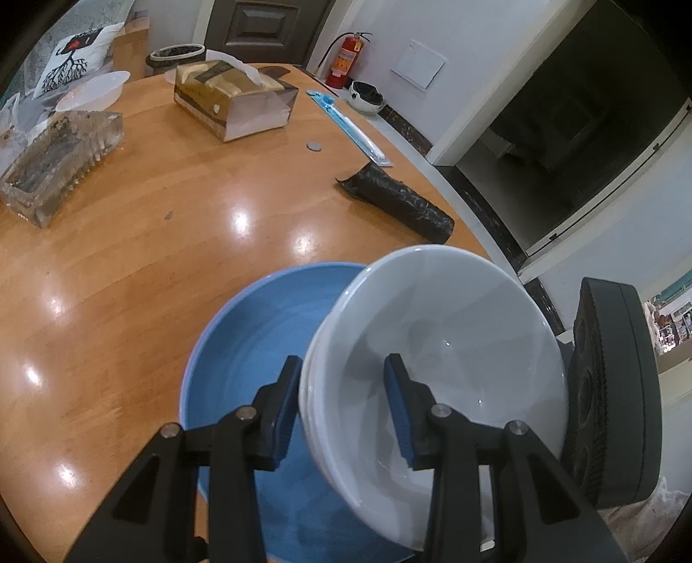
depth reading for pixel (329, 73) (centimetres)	144.9
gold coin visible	No.
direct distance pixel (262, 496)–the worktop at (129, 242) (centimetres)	21.1
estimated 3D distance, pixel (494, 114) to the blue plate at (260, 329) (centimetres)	177.3
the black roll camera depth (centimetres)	26.6
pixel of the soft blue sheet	Soft blue sheet not visible.
